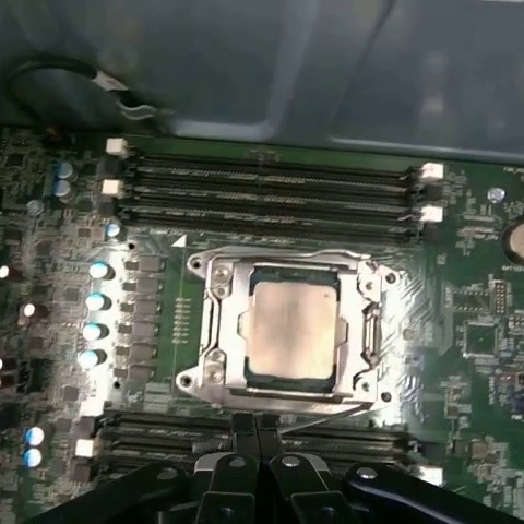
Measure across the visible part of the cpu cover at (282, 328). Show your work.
Real size ≈ 8.3 cm
Edge pixels: (202, 322), (380, 337)
Size in the image = √((380 − 202)² + (337 − 322)²) = 179 px
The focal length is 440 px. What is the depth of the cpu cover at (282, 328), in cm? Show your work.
Depth = focal length × real size / size in the image = 440 × 8.3 / 179 = 20.4 cm
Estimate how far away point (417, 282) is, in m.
0.209
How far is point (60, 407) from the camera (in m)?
0.200
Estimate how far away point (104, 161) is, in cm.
21.5
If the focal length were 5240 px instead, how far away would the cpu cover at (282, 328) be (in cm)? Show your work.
Depth = focal length × real size / size in the image = 5240 × 8.3 / 179 = 243.0 cm
